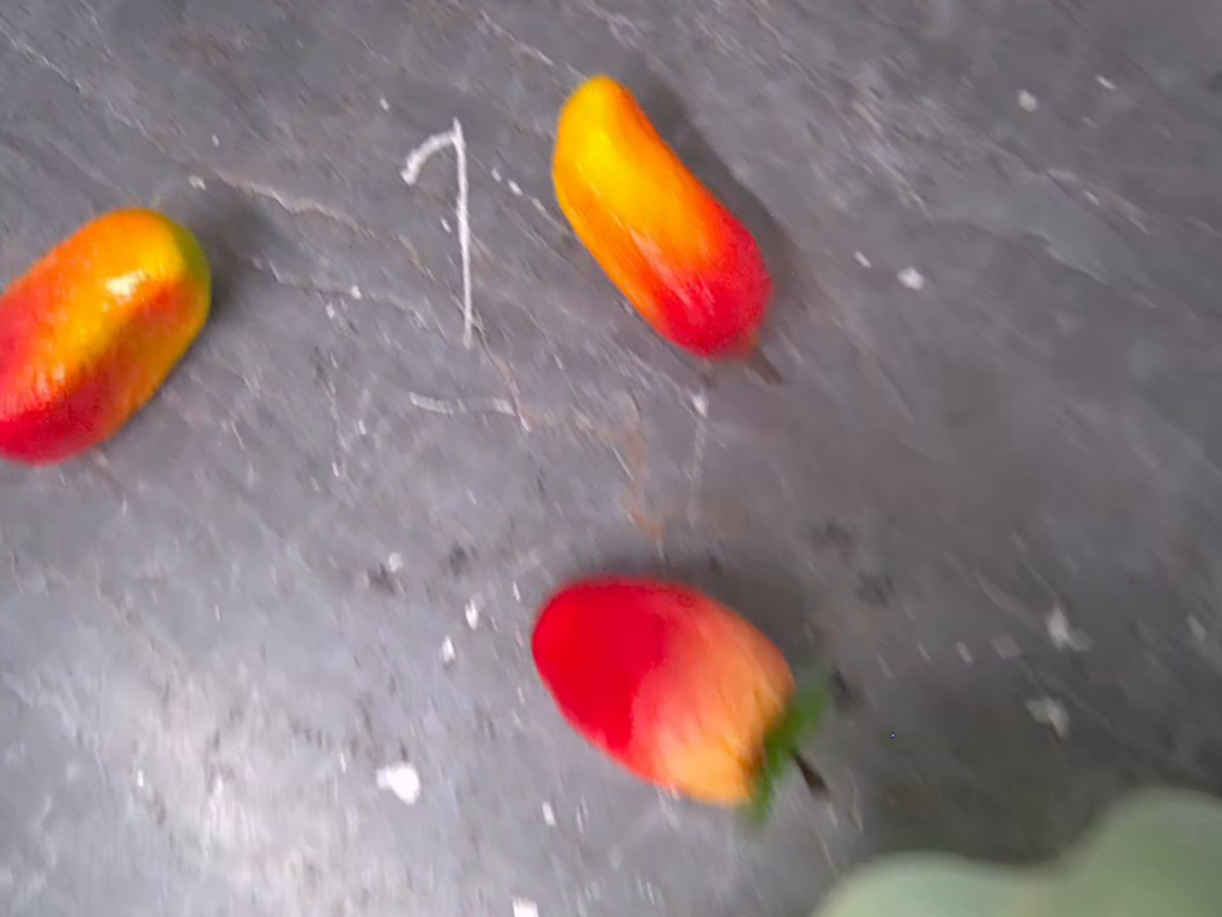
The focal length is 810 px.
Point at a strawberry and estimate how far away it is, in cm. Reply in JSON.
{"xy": [663, 675], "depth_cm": 19.8}
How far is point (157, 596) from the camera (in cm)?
24.3
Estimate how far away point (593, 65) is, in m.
0.257
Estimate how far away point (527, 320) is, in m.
0.250
